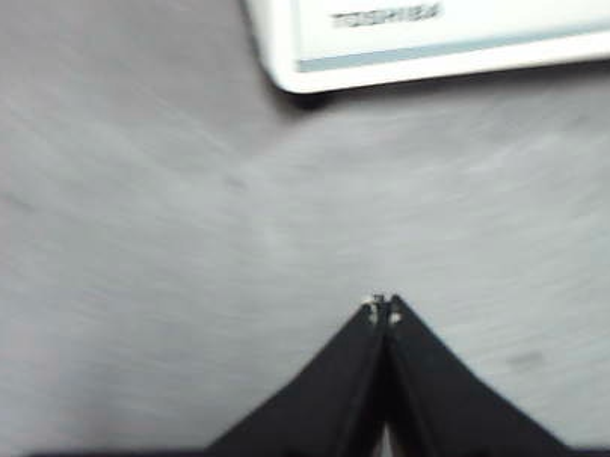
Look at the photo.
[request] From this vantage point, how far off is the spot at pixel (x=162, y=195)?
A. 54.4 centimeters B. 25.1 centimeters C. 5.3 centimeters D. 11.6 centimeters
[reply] B. 25.1 centimeters
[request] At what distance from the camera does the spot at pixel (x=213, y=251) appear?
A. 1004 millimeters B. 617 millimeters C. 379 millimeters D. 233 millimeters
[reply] D. 233 millimeters
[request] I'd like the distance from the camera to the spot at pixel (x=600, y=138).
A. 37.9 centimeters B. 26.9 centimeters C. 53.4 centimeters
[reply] B. 26.9 centimeters
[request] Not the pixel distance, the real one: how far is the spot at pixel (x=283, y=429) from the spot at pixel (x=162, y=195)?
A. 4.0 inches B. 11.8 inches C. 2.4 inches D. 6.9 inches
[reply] D. 6.9 inches
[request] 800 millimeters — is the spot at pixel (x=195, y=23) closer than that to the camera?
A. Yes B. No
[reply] A. Yes
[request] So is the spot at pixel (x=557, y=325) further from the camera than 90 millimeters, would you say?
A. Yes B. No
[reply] A. Yes
